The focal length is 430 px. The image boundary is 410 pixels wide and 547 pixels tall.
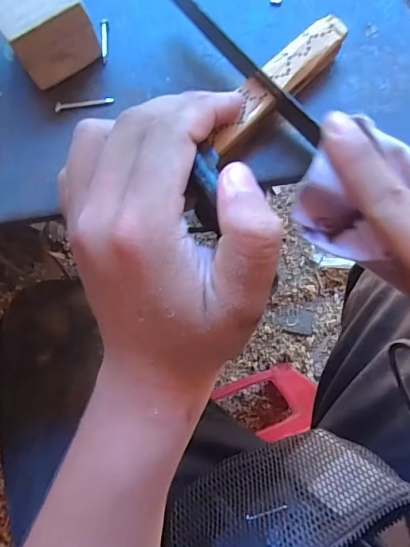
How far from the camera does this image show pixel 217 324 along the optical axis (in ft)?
0.533

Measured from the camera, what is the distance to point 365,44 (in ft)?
0.706

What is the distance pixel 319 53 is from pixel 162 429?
0.189 m

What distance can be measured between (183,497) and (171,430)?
0.160 m

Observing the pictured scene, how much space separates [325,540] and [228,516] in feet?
0.223

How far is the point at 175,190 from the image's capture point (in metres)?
0.157

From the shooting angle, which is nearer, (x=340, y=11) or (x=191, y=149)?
(x=191, y=149)

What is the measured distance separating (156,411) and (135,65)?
17.6 centimetres

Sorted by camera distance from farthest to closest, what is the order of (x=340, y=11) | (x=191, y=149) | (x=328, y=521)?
(x=328, y=521), (x=340, y=11), (x=191, y=149)

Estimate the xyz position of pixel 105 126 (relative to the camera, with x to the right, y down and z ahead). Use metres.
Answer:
(-0.043, -0.063, 0.181)

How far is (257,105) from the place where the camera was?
0.198 meters

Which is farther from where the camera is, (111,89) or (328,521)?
(328,521)

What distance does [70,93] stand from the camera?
225 mm

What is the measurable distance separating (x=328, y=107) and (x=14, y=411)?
1.203 feet

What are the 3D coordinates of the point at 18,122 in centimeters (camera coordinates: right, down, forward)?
(-9.9, -8.0, 22.6)

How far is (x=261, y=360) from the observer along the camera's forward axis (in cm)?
90.1

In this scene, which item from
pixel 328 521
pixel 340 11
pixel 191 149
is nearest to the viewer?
pixel 191 149

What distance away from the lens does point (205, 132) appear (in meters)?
0.176

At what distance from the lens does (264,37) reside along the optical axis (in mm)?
220

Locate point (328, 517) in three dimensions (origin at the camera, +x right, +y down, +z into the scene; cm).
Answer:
(8.3, 16.5, 29.4)

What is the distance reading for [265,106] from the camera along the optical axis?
198 mm

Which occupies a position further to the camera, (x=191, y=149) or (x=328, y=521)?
(x=328, y=521)

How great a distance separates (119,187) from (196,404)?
0.105 meters
